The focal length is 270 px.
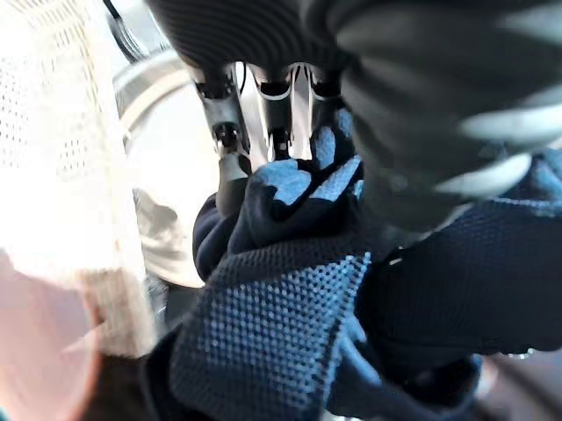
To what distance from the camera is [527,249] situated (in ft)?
0.25

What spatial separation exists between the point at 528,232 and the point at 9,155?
1.084 ft

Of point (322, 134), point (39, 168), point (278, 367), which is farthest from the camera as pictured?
point (39, 168)

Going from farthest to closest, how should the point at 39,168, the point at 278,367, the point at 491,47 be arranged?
the point at 39,168 > the point at 278,367 > the point at 491,47

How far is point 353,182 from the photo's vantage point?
0.281ft

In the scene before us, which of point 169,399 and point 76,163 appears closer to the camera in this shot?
point 169,399

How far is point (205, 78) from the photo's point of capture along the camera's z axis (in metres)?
0.09

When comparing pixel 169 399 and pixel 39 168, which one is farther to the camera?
pixel 39 168

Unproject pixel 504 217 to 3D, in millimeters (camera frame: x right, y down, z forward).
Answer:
(63, -3, 81)

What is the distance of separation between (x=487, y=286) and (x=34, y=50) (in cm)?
39.5

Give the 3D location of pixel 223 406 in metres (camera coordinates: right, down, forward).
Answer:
(-0.015, 0.044, 0.067)

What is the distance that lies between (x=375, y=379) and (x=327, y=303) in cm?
3.0

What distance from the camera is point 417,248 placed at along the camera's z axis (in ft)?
0.28

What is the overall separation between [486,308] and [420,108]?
0.213 ft

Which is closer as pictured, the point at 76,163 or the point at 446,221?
the point at 446,221

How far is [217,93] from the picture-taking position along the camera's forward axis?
0.10 metres

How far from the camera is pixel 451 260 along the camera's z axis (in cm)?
8.3

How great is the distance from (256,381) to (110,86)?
1.121ft

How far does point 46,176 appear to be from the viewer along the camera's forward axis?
0.813ft

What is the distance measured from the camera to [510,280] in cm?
7.8

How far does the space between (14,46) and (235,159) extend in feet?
0.94

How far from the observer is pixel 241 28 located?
0.06 m

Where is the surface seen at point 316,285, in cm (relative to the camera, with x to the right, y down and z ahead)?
(0.8, 1.6, 7.4)
